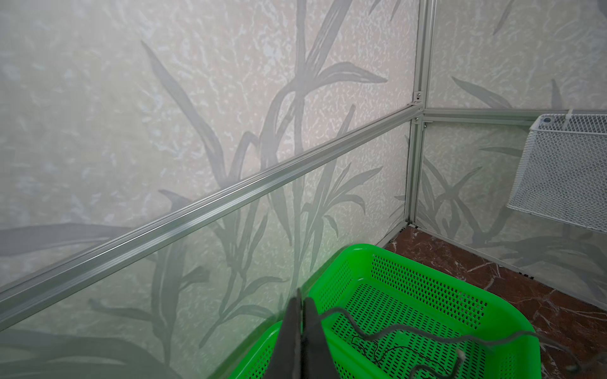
So how far away from us is pixel <534, 79> in this picture?
Answer:
About 465 mm from the camera.
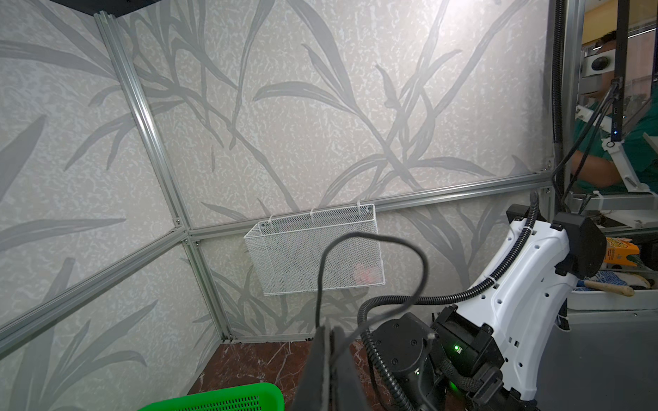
So how far away from us is pixel <287, 307> in this picture?
Answer:
About 818 mm from the camera.
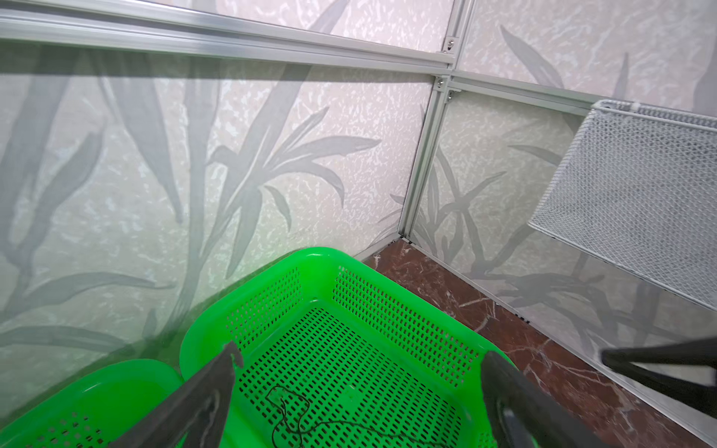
So how far away from us is pixel <407, 137> in this picture?
Answer:
About 568 mm from the camera.
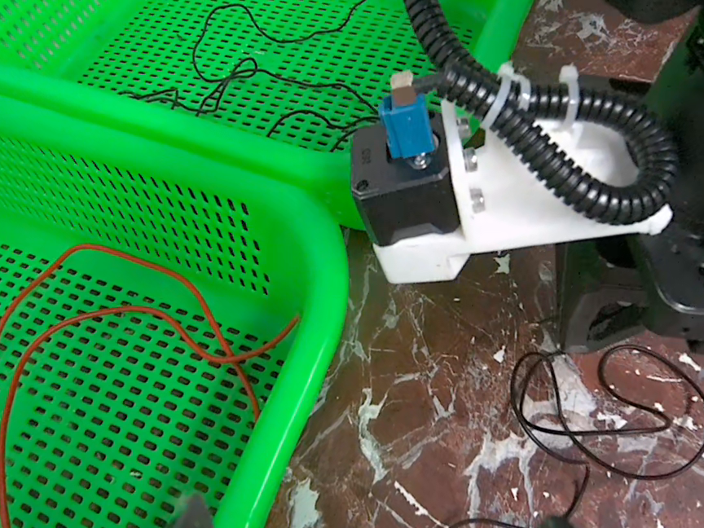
So how far away from us is pixel <225, 393> in this picture?
Answer:
About 294 mm from the camera.
